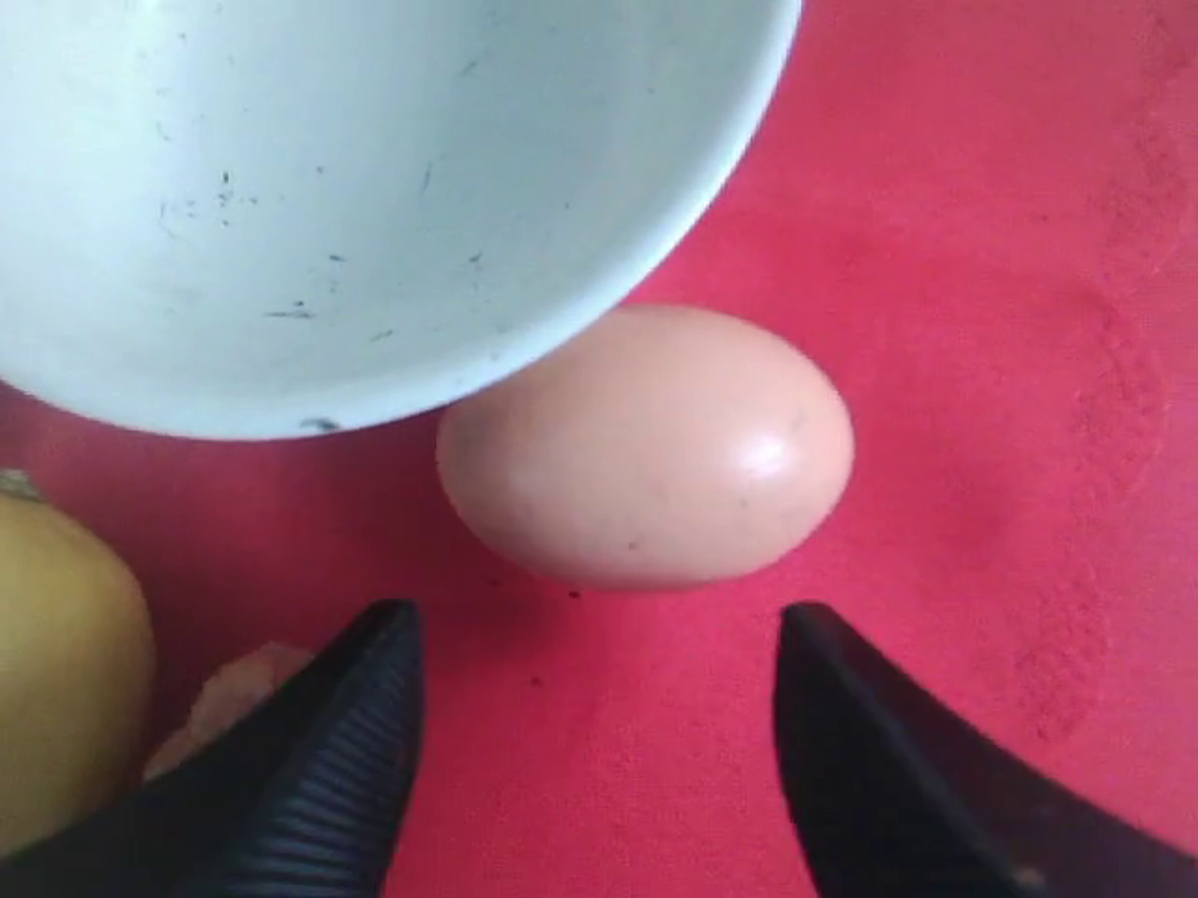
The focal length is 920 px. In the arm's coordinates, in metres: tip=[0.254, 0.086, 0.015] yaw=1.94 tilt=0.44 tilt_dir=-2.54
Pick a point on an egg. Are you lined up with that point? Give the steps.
Egg: at (667, 453)
Spot straight below the gripper: (620, 635)
Error right in the picture ≈ 0.007 m
Error up in the picture ≈ 0.028 m
Picture right, in the arm's axes = (cos(yaw), sin(yaw)) = (cos(1.94), sin(1.94)) = (-0.361, 0.933)
Picture up, in the arm's axes = (-sin(yaw), cos(yaw)) = (-0.933, -0.361)
Move = error right × picture right + error up × picture up = 0.007 × (-0.361, 0.933) + 0.028 × (-0.933, -0.361) = (-0.029, -0.004) m
New position = tip + move = (0.254, 0.086) + (-0.029, -0.004) = (0.225, 0.082) m
Distance to move = √((-0.029)² + (-0.004)²) = 0.029 m
Lined up (within 0.02 m)? 0.029 ≥ 0.02, so no
